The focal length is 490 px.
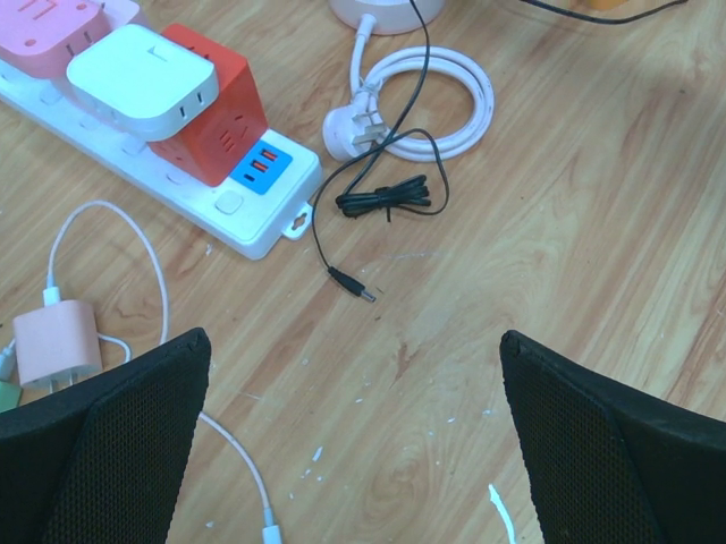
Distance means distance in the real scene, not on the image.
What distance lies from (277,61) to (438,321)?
9.59 inches

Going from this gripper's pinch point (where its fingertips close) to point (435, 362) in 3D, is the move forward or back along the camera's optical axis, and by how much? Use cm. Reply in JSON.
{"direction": "forward", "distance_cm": 14.7}

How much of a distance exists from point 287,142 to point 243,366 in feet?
0.48

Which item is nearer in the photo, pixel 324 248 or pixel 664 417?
pixel 664 417

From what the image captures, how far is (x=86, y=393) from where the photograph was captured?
3.64 inches

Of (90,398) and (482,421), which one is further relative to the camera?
(482,421)

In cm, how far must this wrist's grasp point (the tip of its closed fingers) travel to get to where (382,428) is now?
15.2

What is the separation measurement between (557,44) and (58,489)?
42.2 centimetres

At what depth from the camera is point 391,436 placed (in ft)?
0.92

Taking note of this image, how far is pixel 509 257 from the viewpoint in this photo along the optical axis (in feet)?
1.04

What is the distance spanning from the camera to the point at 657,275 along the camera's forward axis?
0.31 m

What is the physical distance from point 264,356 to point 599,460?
0.24m

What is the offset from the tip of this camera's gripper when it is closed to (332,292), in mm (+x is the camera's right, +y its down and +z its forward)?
(-16, -7, 166)

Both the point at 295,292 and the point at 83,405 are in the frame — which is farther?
the point at 295,292

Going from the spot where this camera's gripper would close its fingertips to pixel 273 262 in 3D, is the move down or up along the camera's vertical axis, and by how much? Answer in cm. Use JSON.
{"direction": "up", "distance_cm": 2.6}

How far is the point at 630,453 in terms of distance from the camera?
78 mm

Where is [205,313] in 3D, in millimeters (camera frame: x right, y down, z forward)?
(-101, 27, 314)

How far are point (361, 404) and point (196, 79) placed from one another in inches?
7.83

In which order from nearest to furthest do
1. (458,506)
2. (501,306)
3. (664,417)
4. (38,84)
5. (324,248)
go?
(664,417), (458,506), (501,306), (324,248), (38,84)

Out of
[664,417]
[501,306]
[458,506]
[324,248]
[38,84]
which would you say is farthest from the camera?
[38,84]

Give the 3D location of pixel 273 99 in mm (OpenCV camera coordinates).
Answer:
(-68, -132, 375)

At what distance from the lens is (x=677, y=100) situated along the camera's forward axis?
35.8 centimetres

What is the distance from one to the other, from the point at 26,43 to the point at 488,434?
33.2cm

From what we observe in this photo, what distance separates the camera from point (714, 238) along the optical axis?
317 mm

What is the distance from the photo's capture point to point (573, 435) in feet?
0.32

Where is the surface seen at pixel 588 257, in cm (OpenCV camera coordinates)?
(14.4, -0.9, 31.6)

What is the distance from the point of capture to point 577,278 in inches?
12.25
